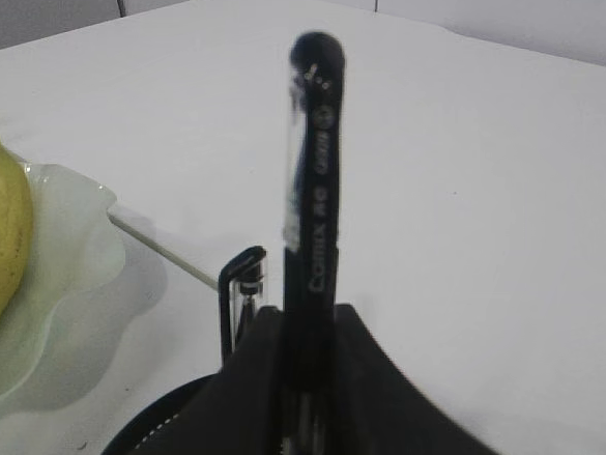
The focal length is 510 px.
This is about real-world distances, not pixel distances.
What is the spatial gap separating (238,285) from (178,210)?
0.908ft

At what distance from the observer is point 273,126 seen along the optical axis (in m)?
0.52

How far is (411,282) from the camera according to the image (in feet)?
1.10

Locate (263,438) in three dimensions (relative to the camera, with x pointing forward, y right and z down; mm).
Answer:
(73, -6, 30)

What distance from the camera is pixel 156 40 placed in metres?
0.73

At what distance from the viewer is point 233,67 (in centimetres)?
64.6

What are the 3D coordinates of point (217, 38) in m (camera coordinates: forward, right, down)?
(0.737, -0.125, -0.275)

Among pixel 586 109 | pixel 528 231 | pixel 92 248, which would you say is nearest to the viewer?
pixel 92 248

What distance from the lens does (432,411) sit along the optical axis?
0.248ft

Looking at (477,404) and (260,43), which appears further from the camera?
(260,43)

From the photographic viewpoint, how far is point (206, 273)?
1.126ft

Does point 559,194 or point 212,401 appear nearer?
point 212,401

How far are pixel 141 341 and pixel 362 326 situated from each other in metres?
0.22

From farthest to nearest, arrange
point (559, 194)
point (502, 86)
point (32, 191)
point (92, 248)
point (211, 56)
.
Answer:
point (211, 56) → point (502, 86) → point (559, 194) → point (32, 191) → point (92, 248)

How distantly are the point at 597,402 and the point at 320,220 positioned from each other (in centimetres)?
24.1

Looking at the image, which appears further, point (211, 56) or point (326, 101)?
point (211, 56)

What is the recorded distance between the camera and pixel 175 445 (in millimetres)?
68

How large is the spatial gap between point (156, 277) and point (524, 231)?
0.27m

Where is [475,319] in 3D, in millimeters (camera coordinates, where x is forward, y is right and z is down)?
(308, 104, 55)

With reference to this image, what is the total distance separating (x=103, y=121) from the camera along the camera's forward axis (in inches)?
20.64

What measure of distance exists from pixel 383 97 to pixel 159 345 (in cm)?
39.2

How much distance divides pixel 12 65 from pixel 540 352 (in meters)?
0.68

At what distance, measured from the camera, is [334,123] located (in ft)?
0.29
